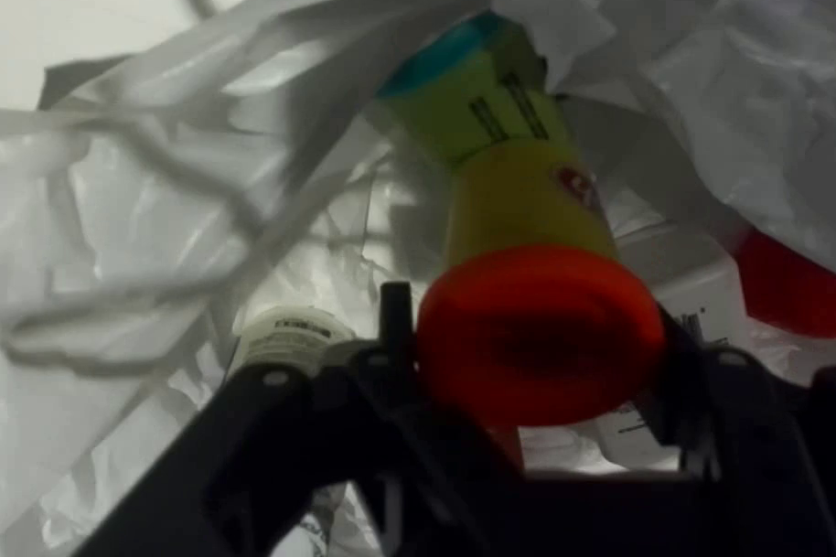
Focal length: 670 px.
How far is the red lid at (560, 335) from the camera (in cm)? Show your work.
Actual size ~ 4.9 cm
Opposite edges: (417, 335), (662, 335)
Size in pixels = 662 - 417 = 245 px
Distance from the camera = focal length * actual size / size in pixels = 670 * 4.9 / 245 = 13.4 cm
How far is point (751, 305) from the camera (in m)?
0.216
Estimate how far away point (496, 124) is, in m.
0.169
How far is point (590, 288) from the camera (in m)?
0.129
